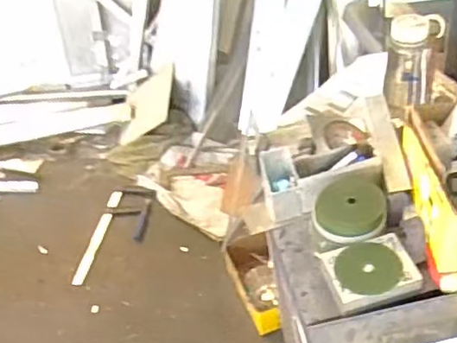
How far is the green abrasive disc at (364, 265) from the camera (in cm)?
88.5
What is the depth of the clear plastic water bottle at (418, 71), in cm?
105.4
